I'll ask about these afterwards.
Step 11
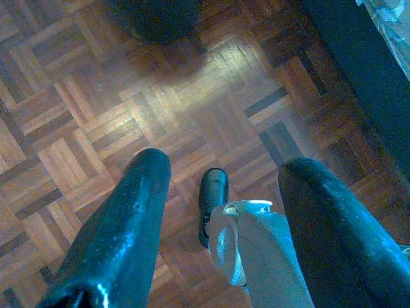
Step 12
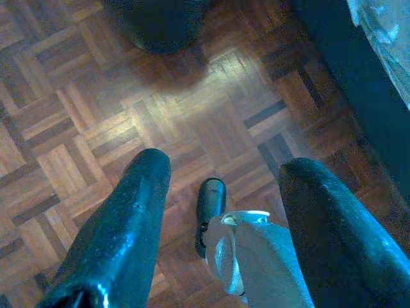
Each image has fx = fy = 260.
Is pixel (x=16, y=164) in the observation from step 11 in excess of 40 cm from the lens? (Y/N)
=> Y
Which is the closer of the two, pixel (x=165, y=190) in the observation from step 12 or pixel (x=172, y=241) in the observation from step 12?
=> The closer one is pixel (x=165, y=190) in the observation from step 12.
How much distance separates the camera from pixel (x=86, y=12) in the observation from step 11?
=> The camera is 65.5 cm from pixel (x=86, y=12) in the observation from step 11.
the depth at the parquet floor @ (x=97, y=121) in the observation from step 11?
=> That's 66.1 cm.
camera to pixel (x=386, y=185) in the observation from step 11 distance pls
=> It's about 68.9 cm away.
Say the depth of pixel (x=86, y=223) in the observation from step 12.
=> Around 6.3 cm.
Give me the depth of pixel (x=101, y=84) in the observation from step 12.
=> Around 66.4 cm.
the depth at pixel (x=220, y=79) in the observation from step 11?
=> Roughly 66.8 cm.
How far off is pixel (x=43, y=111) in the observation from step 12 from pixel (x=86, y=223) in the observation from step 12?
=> Roughly 72.1 cm.
